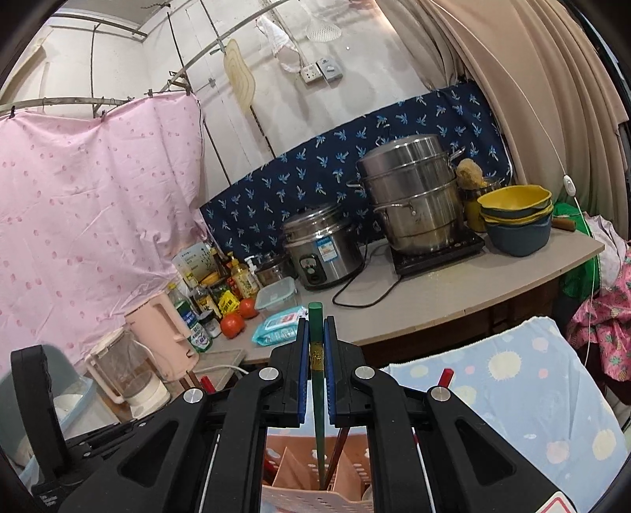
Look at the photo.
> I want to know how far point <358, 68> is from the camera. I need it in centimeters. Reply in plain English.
In camera coordinates, point <358, 68> has a depth of 85 cm.
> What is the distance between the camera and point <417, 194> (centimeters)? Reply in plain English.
The z-distance from the camera to point <417, 194> is 58 cm.
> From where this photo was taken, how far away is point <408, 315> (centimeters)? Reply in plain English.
Seen from the camera, point <408, 315> lies at a depth of 52 cm.
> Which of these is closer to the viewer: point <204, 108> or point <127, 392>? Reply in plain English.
Looking at point <204, 108> and point <127, 392>, the camera sits closer to point <127, 392>.
